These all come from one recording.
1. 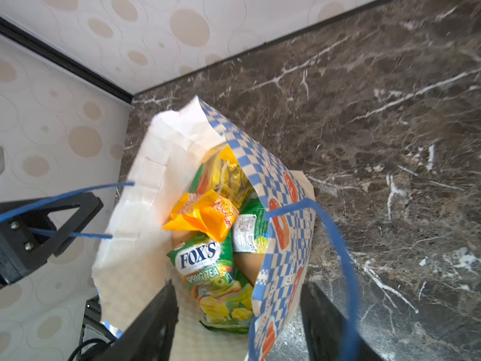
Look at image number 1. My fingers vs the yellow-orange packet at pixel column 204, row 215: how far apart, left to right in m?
left: 0.043
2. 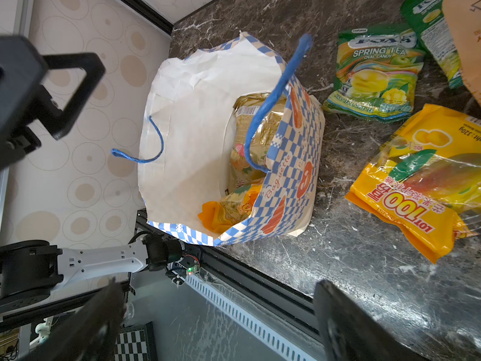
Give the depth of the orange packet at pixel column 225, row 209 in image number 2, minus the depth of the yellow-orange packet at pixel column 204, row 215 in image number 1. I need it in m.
0.092
